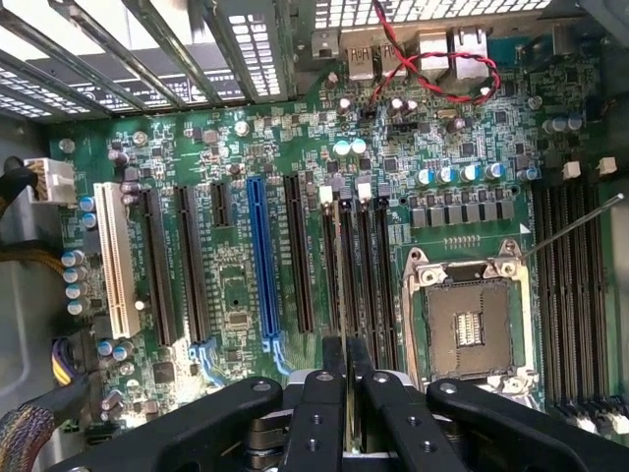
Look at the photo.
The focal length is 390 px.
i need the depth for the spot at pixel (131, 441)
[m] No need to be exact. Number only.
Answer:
0.08
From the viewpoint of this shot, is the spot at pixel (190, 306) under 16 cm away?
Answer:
No
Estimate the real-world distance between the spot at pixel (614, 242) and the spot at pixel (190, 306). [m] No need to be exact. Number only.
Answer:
0.26
